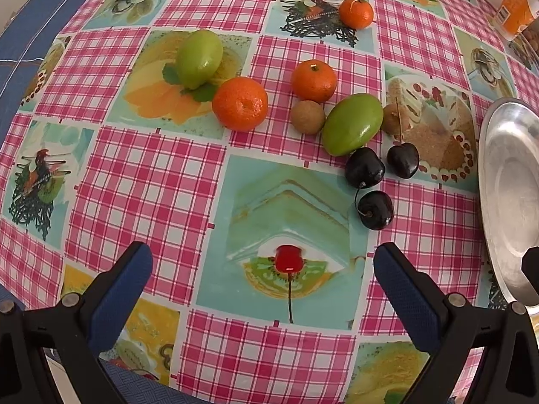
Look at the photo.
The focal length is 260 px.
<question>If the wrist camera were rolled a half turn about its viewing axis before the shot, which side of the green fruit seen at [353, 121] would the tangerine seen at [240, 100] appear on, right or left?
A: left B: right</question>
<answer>B: right</answer>
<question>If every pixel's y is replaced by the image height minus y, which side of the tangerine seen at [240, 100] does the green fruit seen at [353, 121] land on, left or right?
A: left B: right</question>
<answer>B: right</answer>
